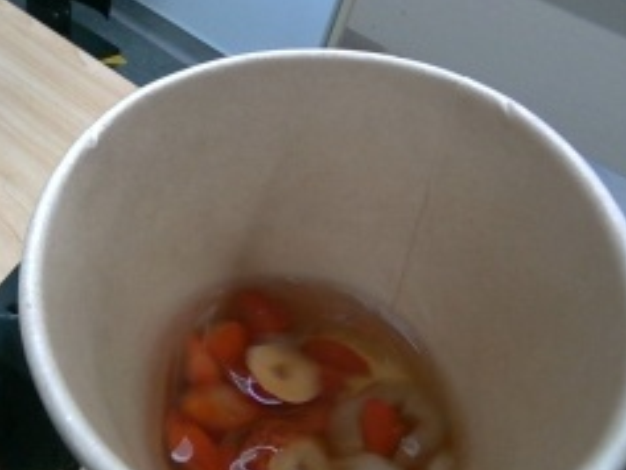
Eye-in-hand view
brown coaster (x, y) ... no brown coaster visible
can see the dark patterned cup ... no
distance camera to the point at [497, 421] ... 10 centimeters
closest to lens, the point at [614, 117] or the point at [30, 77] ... the point at [30, 77]
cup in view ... yes
